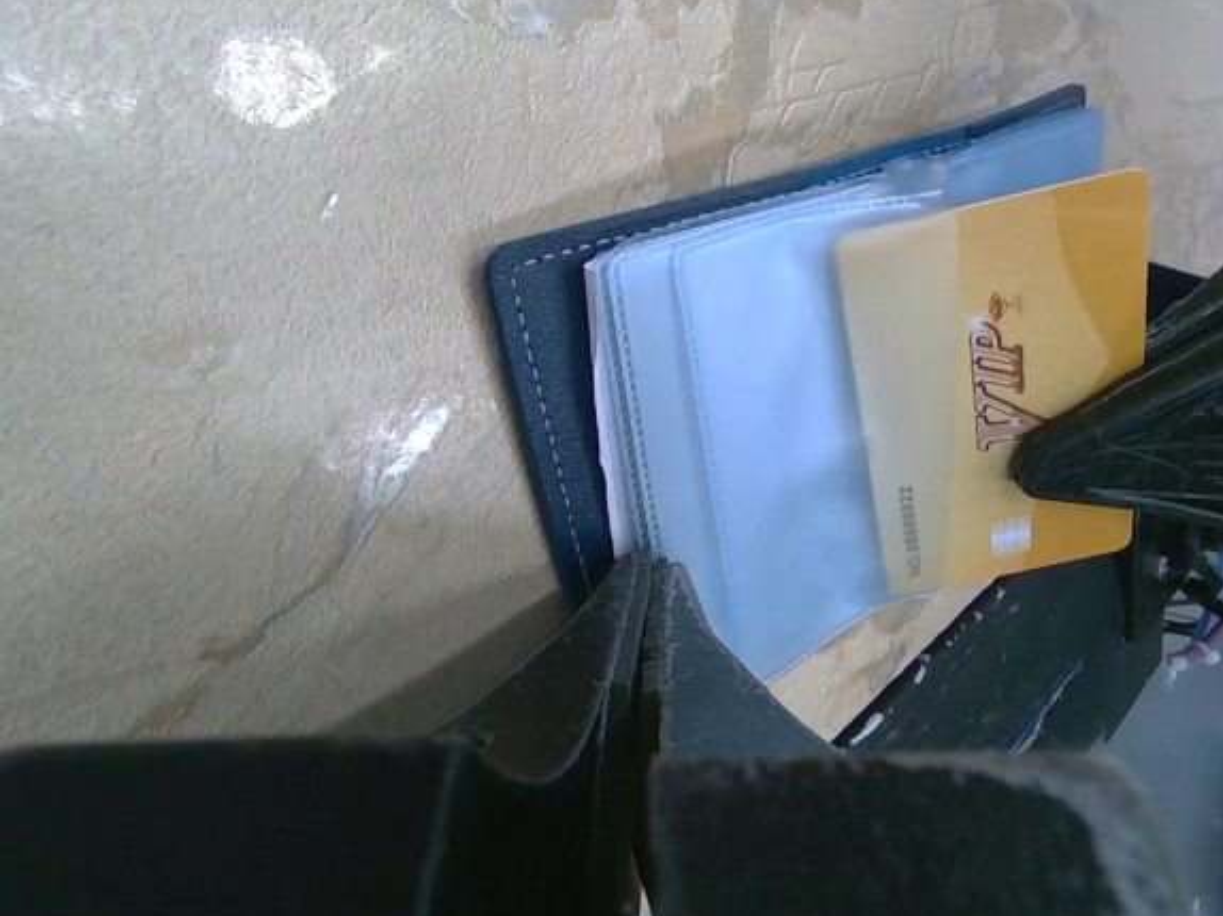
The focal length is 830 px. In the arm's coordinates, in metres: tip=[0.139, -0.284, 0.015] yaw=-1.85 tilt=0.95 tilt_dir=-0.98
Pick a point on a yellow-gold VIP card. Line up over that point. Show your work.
Yellow-gold VIP card: at (996, 314)
Going straight down, the gripper lands at: (629, 568)
Error right in the image ~ 0.050 m
Error up in the image ~ 0.047 m
Image right, in the arm's axes = (cos(yaw), sin(yaw)) = (cos(-1.85), sin(-1.85)) = (-0.276, -0.961)
Image up, in the arm's axes = (-sin(yaw), cos(yaw)) = (0.961, -0.276)
Move = error right * image right + error up * image up = 0.050 * (-0.276, -0.961) + 0.047 * (0.961, -0.276) = (0.031, -0.061) m
New position = tip + move = (0.139, -0.284) + (0.031, -0.061) = (0.170, -0.345) m
Length of the move = sqrt(0.031**2 + (-0.061)**2) = 0.068 m
Already lined up (within 0.02 m)? 0.068 >= 0.02, so no
